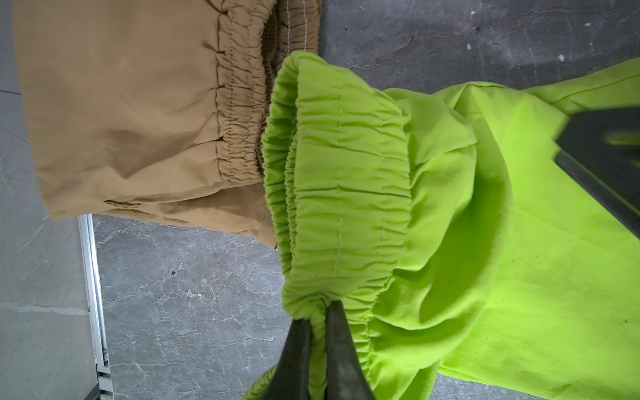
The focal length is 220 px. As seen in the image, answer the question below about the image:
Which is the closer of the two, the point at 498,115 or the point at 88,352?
the point at 498,115

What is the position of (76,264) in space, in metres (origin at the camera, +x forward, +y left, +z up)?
(0.334, 0.363, -0.102)

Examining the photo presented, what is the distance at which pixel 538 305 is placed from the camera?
7.36 inches

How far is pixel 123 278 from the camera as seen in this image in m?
0.277

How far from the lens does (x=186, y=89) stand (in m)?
0.192

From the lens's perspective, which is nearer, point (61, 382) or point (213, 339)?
point (213, 339)

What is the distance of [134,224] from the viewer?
26.2 cm

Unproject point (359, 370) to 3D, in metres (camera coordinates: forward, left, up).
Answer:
(0.065, -0.012, -0.049)

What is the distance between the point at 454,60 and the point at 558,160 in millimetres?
107

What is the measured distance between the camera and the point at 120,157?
20.8 cm

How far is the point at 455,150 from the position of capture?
11.3cm

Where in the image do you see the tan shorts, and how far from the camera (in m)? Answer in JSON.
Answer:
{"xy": [132, 114], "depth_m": 0.216}

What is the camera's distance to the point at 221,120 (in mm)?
194

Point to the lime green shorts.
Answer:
(467, 225)

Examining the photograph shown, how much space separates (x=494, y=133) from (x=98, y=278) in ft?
1.446

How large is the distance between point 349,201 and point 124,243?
31.5 centimetres

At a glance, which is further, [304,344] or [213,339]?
[213,339]

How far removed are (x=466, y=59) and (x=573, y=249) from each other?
0.167m

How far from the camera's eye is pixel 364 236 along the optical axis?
7.9 cm
